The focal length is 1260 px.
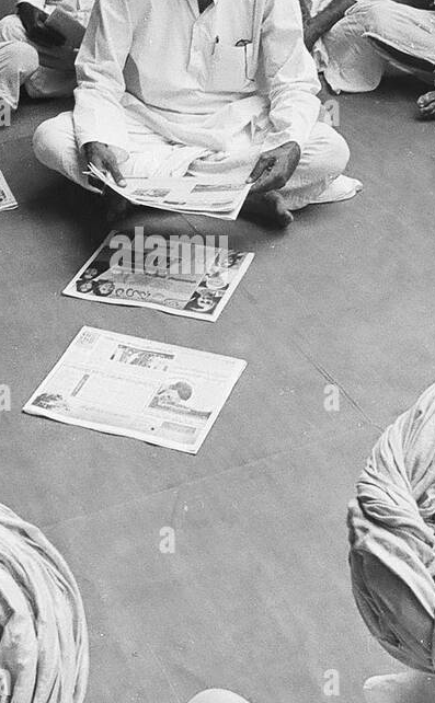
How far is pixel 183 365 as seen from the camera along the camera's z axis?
3.38 metres

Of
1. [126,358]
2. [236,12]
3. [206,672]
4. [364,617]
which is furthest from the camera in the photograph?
[236,12]

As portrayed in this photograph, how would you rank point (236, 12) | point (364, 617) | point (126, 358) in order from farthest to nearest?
point (236, 12)
point (126, 358)
point (364, 617)

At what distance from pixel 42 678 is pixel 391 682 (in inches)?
17.3

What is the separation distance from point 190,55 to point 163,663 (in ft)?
7.53

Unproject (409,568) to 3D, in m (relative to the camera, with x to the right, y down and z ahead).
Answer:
(0.20, 0.22, 1.31)

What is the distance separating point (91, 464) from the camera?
3.05m

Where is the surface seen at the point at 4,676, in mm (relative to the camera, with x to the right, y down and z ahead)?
(-204, 311, 1208)

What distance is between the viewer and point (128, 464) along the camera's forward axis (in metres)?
3.05

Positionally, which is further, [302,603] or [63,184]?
[63,184]

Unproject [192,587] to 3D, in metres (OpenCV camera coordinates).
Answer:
(-0.05, 0.50, 2.71)

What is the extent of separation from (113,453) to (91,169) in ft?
3.84

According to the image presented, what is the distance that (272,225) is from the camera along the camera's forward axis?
4037mm

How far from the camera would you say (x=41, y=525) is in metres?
2.88

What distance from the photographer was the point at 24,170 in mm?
4414

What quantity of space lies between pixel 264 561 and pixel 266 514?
16 centimetres

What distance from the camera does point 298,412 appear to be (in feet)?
10.5

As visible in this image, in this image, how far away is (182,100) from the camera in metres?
4.24

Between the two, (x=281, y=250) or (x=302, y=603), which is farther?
(x=281, y=250)

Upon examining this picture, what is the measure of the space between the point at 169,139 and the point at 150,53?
299 millimetres

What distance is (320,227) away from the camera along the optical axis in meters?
4.04

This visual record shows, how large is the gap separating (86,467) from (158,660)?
0.64 m

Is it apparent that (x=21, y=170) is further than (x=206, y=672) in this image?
Yes
